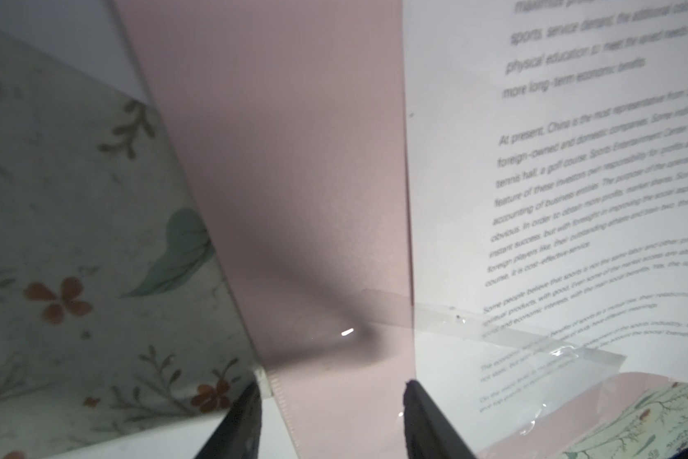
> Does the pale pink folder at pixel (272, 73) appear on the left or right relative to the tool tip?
left
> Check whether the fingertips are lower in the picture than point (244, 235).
yes
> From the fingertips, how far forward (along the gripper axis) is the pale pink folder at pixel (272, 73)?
~1.2 cm
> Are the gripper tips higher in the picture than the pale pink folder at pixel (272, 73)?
no
